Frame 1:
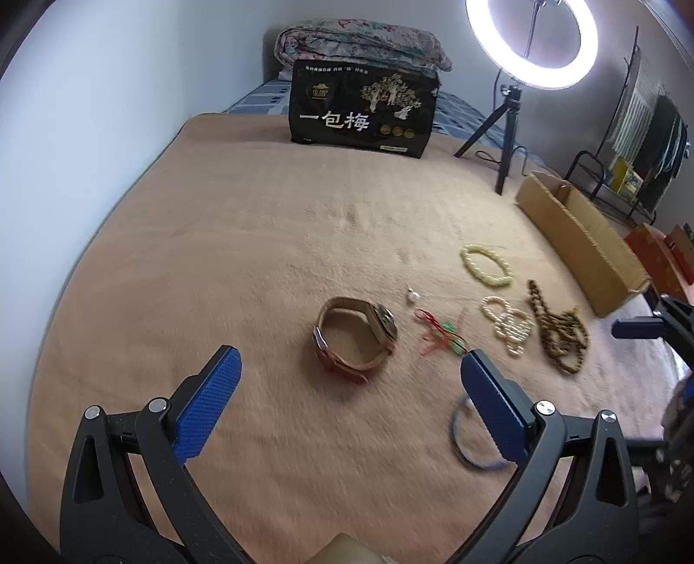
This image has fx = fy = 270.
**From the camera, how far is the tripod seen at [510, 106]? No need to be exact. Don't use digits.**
Three hundred thirty-four millimetres

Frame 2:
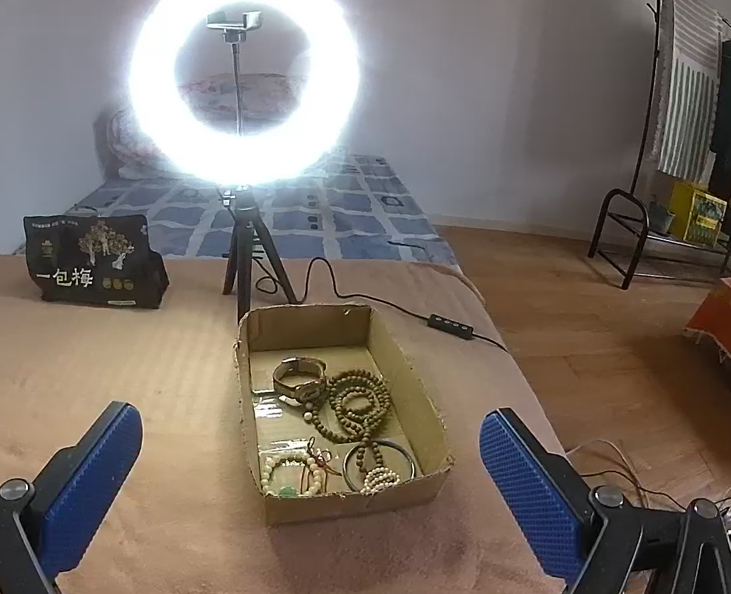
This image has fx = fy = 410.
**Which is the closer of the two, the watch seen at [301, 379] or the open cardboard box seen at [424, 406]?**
The open cardboard box

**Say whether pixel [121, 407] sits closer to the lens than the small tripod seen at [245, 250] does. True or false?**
True

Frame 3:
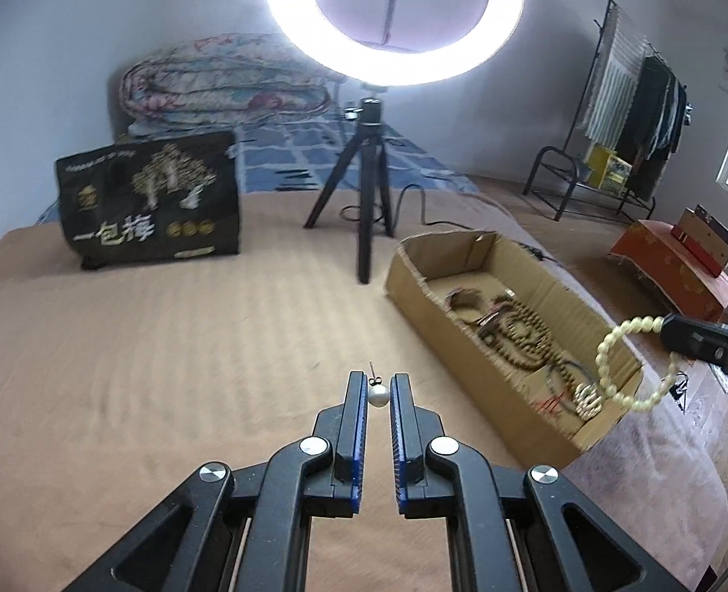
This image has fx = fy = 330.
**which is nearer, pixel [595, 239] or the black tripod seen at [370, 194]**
The black tripod seen at [370, 194]

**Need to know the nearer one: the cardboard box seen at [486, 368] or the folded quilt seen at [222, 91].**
The cardboard box

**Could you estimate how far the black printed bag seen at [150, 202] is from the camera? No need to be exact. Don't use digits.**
Two hundred ninety-five millimetres

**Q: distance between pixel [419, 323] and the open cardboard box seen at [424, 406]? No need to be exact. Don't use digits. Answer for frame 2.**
Two hundred thirty-five millimetres

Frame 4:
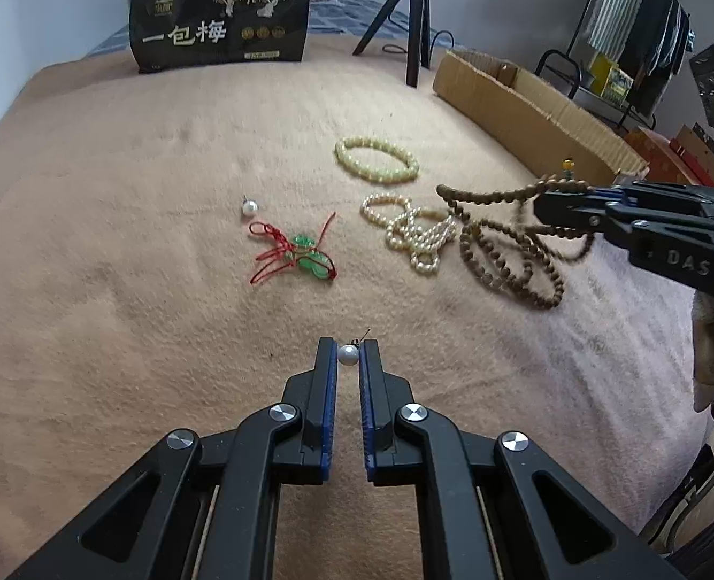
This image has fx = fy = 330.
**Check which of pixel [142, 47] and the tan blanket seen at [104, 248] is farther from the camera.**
Pixel [142, 47]

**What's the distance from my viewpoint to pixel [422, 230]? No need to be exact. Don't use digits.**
Two hundred one millimetres

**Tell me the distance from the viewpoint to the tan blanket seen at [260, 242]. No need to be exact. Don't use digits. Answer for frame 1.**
Two hundred forty-four millimetres

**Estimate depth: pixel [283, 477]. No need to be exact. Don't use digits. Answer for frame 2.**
Three hundred forty-nine millimetres

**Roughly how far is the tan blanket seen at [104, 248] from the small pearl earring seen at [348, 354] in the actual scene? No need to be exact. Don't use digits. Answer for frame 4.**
One hundred fifty-three millimetres

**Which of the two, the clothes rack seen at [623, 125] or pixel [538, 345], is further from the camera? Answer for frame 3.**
The clothes rack seen at [623, 125]

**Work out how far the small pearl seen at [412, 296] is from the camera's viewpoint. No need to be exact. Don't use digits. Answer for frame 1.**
Two hundred twenty-four millimetres

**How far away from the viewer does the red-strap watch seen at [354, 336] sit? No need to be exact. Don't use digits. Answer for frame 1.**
One hundred ninety-five millimetres

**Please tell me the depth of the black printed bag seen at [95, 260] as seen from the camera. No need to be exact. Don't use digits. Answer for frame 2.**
Five hundred ten millimetres

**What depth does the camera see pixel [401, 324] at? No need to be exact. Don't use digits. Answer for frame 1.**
Two hundred nine millimetres

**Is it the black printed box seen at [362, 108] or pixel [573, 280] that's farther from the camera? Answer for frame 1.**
The black printed box seen at [362, 108]

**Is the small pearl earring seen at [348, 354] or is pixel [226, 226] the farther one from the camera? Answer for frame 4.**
Pixel [226, 226]

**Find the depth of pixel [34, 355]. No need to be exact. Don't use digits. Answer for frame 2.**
Four hundred eighteen millimetres

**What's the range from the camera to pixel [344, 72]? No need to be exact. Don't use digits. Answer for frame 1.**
Three hundred twenty-five millimetres

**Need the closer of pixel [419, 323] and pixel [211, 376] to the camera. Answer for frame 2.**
Pixel [211, 376]

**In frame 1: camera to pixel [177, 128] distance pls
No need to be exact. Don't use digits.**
Three hundred eighty-three millimetres

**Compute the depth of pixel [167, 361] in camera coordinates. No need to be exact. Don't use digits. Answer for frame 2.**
Four hundred sixty-six millimetres

